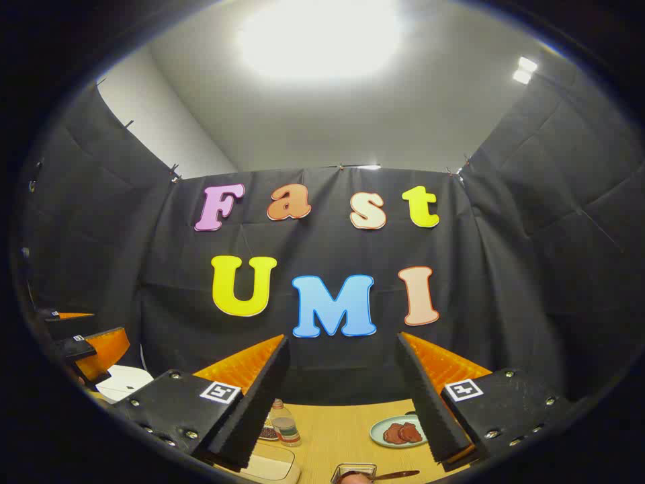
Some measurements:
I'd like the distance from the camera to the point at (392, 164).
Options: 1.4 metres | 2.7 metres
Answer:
2.7 metres
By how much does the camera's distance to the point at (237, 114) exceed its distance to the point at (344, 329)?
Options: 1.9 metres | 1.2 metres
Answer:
1.2 metres
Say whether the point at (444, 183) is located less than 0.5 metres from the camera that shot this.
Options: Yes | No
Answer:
No
